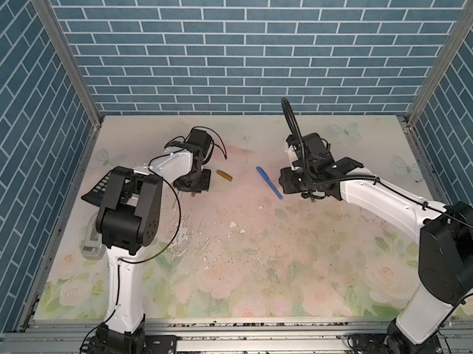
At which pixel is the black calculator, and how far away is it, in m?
(94, 196), 0.986 m
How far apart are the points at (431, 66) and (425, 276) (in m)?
0.839
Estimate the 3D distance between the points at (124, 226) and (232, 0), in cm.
67.5
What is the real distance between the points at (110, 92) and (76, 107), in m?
0.125
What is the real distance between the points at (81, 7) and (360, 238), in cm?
102.8
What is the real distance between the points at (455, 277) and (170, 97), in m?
0.992
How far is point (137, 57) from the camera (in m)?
1.069
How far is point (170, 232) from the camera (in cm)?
94.4
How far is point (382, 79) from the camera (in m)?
1.143
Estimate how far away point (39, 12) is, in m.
0.918
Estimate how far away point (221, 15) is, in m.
0.956
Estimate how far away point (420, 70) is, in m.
1.117
